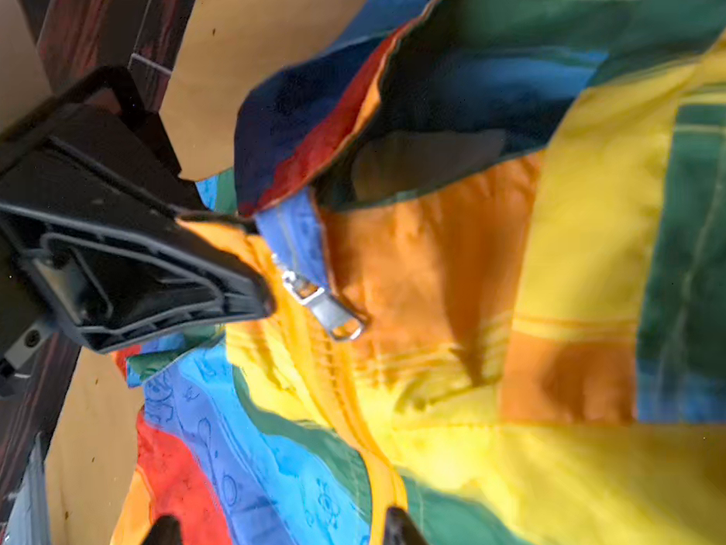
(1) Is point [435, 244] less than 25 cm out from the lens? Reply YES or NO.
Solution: YES
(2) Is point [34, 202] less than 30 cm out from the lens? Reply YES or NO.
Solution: YES
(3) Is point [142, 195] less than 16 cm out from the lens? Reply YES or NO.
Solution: YES
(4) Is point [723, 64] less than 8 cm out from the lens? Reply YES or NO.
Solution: NO
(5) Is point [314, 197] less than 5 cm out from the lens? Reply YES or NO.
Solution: NO
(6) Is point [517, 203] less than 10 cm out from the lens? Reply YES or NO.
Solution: NO
